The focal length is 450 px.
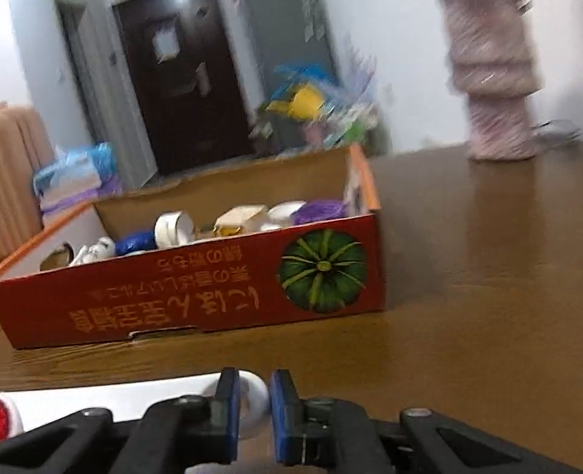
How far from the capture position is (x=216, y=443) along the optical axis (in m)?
0.09

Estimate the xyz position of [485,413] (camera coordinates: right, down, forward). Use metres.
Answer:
(0.096, 0.083, 0.191)

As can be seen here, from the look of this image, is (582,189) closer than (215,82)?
Yes

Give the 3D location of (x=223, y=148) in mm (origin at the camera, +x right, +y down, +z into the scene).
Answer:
(-741, -984, 4820)

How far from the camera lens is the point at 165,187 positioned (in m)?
0.50

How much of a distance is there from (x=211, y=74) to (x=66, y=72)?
1.79 m

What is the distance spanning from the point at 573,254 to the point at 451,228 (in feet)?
0.40

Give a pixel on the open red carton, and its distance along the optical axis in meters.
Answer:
(192, 298), 0.297 meters

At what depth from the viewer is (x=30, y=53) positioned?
8.066 feet

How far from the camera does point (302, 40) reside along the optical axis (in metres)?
2.87

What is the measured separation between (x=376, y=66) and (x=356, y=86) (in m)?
0.51

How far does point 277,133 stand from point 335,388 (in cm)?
306.1

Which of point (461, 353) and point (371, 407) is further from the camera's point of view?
point (461, 353)

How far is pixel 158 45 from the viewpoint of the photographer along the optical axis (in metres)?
4.36

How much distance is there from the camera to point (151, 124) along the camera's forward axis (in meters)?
4.64

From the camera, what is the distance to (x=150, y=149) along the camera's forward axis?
476.3 centimetres

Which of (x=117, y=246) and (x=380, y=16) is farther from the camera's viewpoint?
(x=380, y=16)

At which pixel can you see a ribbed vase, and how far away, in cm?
(494, 82), 51.6 cm

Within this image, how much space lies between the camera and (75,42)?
343.9 centimetres
